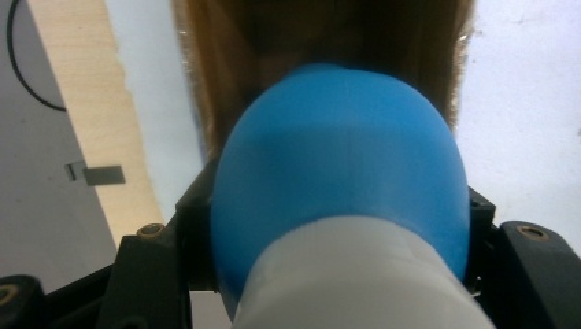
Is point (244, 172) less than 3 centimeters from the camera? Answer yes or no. no
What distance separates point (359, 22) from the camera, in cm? 24.7 centimeters
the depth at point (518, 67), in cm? 25.6 centimeters
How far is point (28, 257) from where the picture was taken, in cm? 120.3 centimeters
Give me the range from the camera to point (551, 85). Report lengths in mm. 259 millimeters
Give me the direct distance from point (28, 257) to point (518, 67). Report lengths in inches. 64.9 inches
